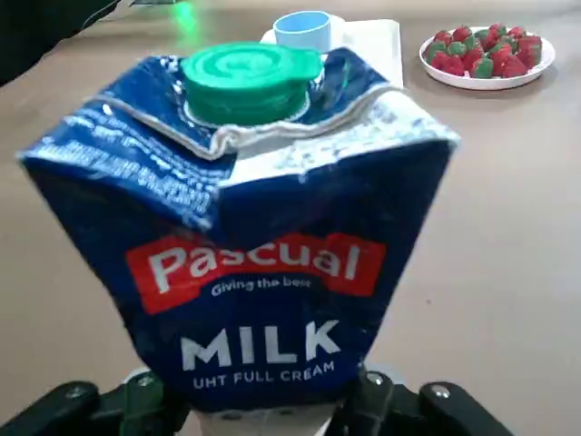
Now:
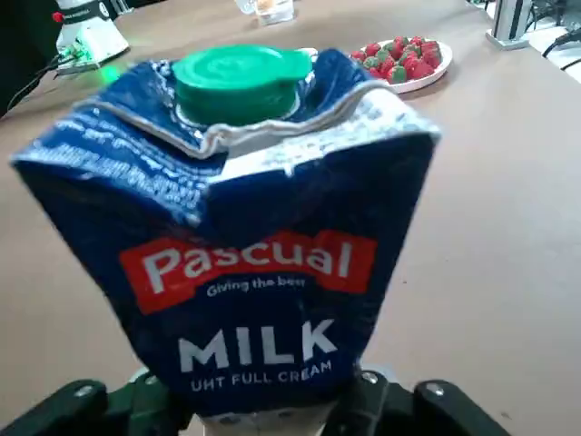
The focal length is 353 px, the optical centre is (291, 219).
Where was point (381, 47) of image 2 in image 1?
[472, 33]
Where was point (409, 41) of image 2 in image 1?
[507, 31]
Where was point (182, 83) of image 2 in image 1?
moved
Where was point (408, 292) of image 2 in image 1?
[430, 309]
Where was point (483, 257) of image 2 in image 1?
[527, 293]
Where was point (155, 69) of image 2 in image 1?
moved
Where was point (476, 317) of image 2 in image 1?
[500, 357]
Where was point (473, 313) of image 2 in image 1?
[498, 353]
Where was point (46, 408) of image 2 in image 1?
on the gripper
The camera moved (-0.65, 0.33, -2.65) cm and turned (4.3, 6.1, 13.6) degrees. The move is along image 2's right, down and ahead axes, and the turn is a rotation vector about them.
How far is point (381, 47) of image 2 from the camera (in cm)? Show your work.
Match in image 1: (472, 33)
Lens distortion: small
Without the rotation = (472, 33) rotated by (-4.3, -6.1, -13.6) degrees = (380, 42)
Disparity in y = 42 − 47 = -5 px, too small to triangulate
Depth ≈ 61.7 cm
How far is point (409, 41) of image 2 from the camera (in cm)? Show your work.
Match in image 1: (507, 31)
Lens distortion: small
Without the rotation = (507, 31) rotated by (-4.3, -6.1, -13.6) degrees = (410, 35)
Disparity in y = 35 − 41 = -6 px, too small to triangulate
Depth ≈ 61.3 cm
